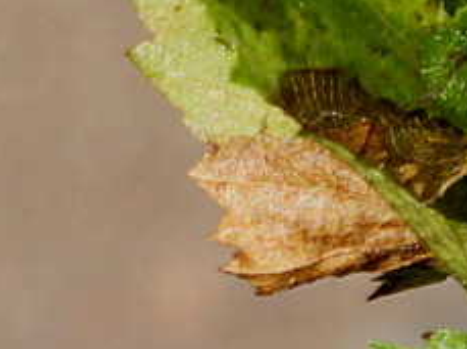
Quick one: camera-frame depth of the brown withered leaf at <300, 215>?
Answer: about 13.9 centimetres
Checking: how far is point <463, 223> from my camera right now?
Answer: about 12.6 centimetres
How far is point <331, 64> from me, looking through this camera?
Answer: about 12.4 centimetres
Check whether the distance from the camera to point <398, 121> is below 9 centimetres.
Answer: no
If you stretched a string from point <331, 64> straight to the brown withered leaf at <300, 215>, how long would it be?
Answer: about 1.7 centimetres
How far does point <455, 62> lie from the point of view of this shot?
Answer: about 12.5 centimetres
